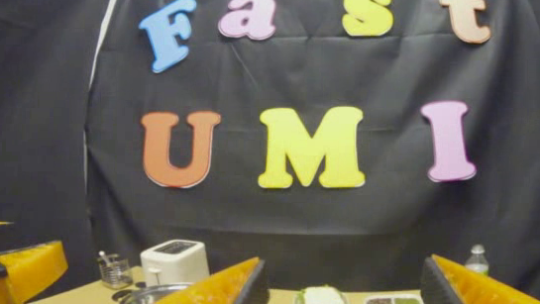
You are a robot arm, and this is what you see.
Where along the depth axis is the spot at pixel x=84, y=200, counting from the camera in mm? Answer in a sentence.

I'd estimate 1018 mm.

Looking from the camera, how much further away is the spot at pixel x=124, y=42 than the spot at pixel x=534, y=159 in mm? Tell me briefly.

About 398 mm further away.

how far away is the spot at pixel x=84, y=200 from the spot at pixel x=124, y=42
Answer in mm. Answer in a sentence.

The distance is about 750 mm.

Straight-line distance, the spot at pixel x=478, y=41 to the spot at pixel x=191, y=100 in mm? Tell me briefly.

1122 mm

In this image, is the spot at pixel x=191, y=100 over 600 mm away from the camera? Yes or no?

Yes.

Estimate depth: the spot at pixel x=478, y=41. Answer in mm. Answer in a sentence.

The camera is 948 mm from the spot at pixel x=478, y=41.

